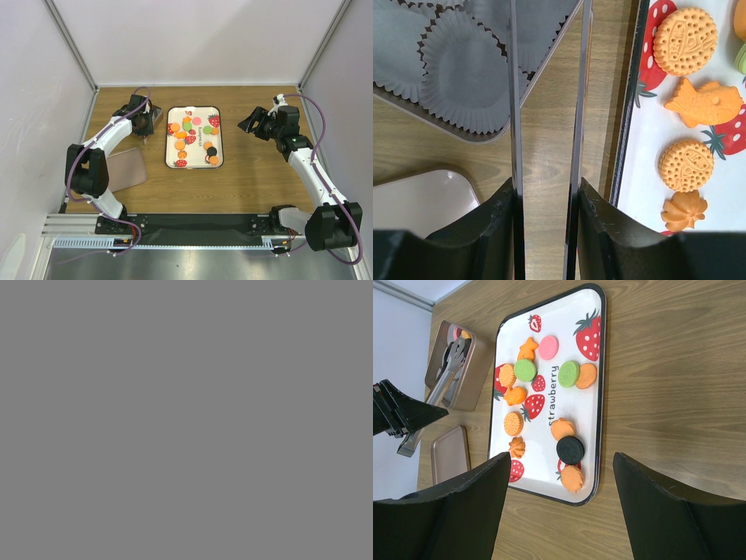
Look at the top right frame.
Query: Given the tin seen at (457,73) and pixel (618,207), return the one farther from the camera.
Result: Pixel (618,207)
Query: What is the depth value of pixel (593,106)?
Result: 229mm
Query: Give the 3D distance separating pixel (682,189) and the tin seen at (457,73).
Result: 213mm
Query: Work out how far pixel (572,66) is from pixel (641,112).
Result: 69mm
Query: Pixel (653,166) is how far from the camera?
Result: 246mm
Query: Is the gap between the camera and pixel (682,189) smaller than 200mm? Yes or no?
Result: No
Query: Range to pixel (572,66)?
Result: 217mm
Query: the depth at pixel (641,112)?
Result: 229mm
